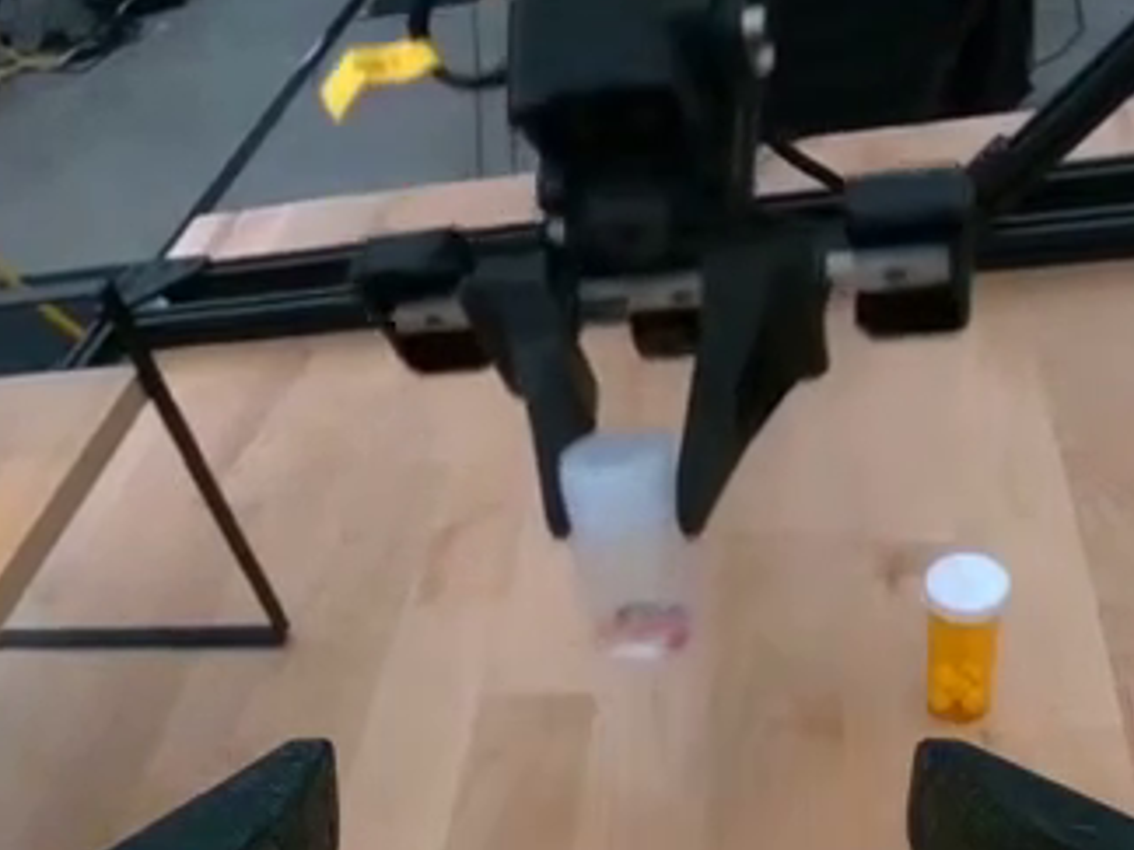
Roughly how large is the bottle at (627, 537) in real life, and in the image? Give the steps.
Real size ≈ 6.4 cm
Opposite edges: (616, 436), (642, 658)
Size in the image = √((642 − 616)² + (658 − 436)²) = 224 px
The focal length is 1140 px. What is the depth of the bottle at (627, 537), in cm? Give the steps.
Depth = focal length × real size ÷ size in the image = 1140 × 6.4 ÷ 224 = 32.6 cm
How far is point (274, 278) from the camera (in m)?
0.72
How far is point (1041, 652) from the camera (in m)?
0.41
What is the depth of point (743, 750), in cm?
41.1
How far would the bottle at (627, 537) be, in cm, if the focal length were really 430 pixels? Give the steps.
Depth = focal length × real size ÷ size in the image = 430 × 6.4 ÷ 224 = 12.3 cm
